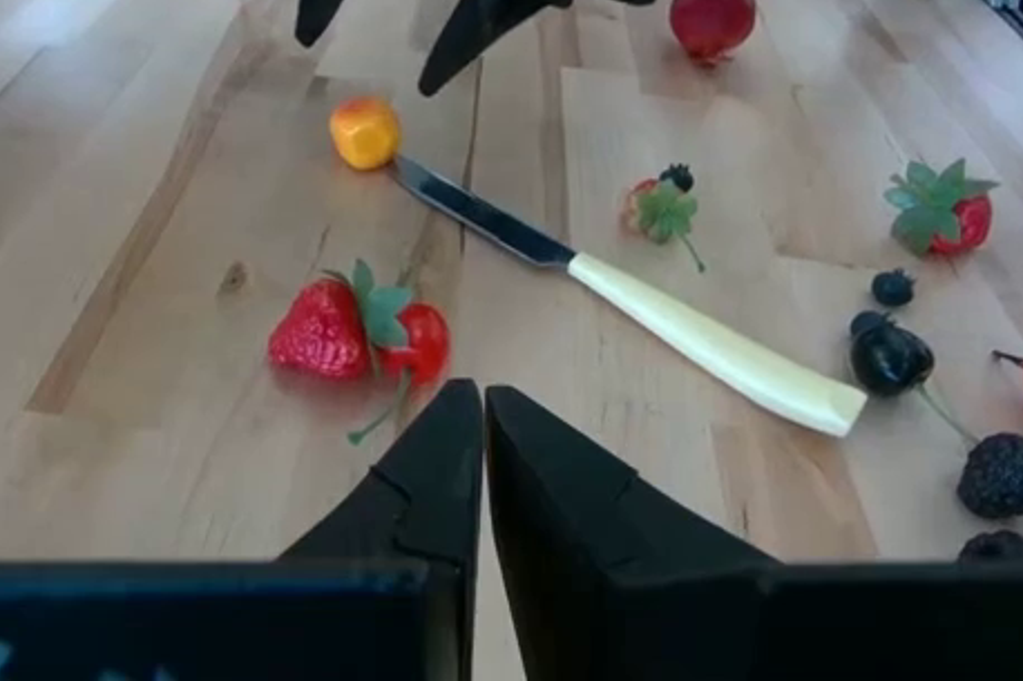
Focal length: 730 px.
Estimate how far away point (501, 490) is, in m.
0.092
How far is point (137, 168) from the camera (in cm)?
31.3
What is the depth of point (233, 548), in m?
0.197
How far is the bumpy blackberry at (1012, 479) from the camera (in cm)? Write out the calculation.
Actual span ≈ 2.5 cm
Endpoints: (1012, 434), (1012, 516)
Apparent span = 516 - 434 = 82 px
Depth = focal length * actual span / apparent span = 730 * 2.5 / 82 = 22.3 cm
